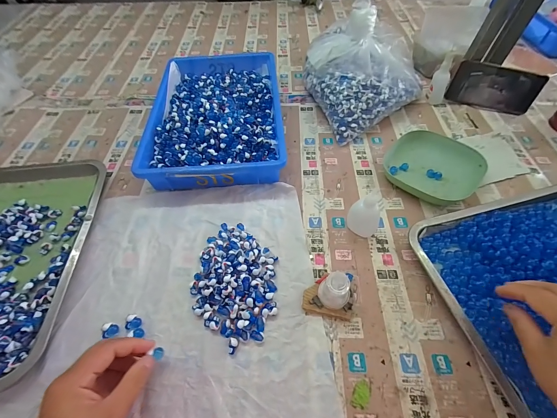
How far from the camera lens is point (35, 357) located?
298mm

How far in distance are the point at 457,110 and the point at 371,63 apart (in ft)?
0.70

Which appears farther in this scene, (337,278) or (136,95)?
(136,95)

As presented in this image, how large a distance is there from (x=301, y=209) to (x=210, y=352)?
0.24m

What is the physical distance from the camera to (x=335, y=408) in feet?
0.91

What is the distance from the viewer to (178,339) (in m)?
0.32

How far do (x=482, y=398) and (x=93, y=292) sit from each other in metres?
0.48

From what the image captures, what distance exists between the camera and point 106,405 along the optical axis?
23.9 cm

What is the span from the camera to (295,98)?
608 millimetres

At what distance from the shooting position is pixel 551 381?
214 millimetres

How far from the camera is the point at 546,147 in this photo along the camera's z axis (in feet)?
1.62

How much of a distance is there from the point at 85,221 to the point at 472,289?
55.1cm

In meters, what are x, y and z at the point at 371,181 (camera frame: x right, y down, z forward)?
(0.163, -0.049, 0.461)

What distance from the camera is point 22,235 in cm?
39.8

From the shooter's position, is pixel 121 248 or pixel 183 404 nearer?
pixel 183 404

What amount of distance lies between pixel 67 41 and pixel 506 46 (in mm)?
1105

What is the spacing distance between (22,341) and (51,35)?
90.4 cm

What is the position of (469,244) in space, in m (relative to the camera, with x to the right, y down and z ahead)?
(0.268, 0.050, 0.369)

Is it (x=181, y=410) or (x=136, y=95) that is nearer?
(x=181, y=410)

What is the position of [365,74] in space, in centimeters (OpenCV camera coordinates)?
(16.4, -25.2, 49.3)

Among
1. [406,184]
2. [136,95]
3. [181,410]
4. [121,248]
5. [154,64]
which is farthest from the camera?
[154,64]

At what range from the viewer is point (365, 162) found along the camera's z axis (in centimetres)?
48.6

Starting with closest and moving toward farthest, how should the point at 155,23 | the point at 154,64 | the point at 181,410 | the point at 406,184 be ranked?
the point at 181,410, the point at 406,184, the point at 154,64, the point at 155,23
